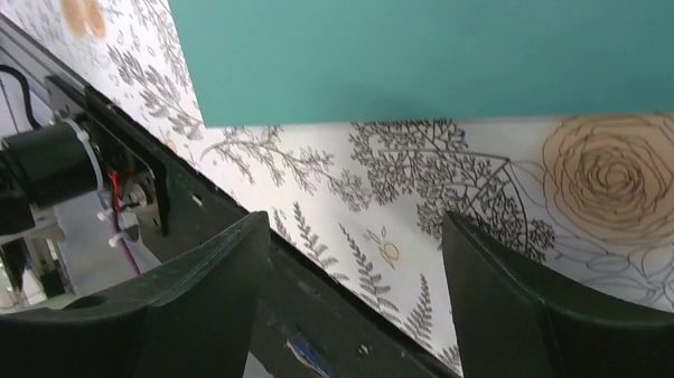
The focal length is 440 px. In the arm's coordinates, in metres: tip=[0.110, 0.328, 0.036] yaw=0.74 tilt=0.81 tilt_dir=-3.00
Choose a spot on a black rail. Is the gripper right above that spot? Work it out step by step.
Black rail: pixel (292, 323)
Going straight down, the gripper lands at: (395, 197)
Offset right in the picture ≈ -0.073 m
Offset up in the picture ≈ -0.116 m
Picture right, in the arm's axes = (cos(yaw), sin(yaw)) = (cos(0.74), sin(0.74)) = (0.738, 0.674)
Picture up, in the arm's axes = (-sin(yaw), cos(yaw)) = (-0.674, 0.738)
Move = offset right * picture right + offset up * picture up = -0.073 * (0.738, 0.674) + (-0.116) * (-0.674, 0.738) = (0.024, -0.135) m
Goal = tip + move = (0.110, 0.328) + (0.024, -0.135) = (0.134, 0.193) m
Length of the move = sqrt(0.024^2 + (-0.135)^2) = 0.137 m
Lined up (within 0.02 m)? 0.137 >= 0.02, so no
